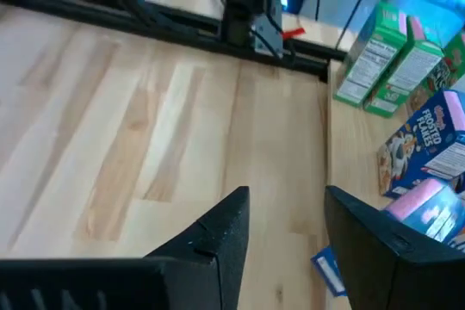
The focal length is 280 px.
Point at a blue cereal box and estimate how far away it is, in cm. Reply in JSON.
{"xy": [442, 143], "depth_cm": 26.6}
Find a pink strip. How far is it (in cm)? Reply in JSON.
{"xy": [461, 125], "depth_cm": 25.7}
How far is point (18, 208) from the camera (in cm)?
27.7
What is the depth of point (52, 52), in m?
0.393
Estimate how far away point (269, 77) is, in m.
0.484
